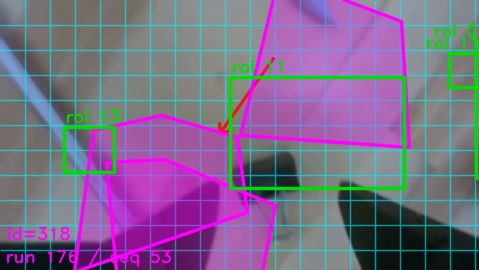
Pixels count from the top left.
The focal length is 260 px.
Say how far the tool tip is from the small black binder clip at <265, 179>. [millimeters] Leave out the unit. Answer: 27
